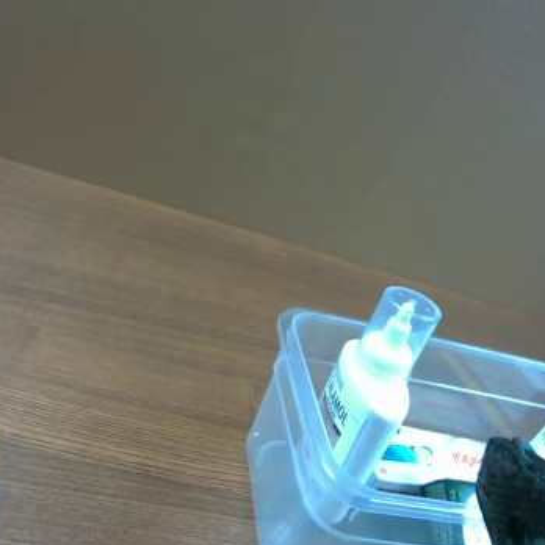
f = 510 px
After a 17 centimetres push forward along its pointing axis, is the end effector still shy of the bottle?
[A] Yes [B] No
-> B
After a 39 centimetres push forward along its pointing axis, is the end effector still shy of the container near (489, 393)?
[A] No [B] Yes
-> A
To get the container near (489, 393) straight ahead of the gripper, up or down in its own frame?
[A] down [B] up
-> A
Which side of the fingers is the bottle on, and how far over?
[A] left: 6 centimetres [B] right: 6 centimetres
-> B
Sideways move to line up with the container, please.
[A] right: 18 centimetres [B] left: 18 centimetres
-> A
